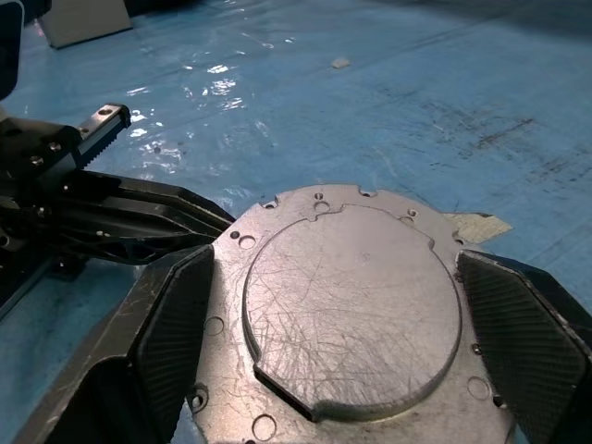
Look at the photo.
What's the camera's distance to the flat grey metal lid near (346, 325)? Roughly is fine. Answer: 3 in
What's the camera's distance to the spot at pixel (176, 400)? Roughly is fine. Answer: 3 in
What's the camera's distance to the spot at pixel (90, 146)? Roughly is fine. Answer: 6 in
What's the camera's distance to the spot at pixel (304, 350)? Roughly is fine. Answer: 3 in
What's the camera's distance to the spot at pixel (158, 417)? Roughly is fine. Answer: 3 in
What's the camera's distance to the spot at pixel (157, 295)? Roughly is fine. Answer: 3 in
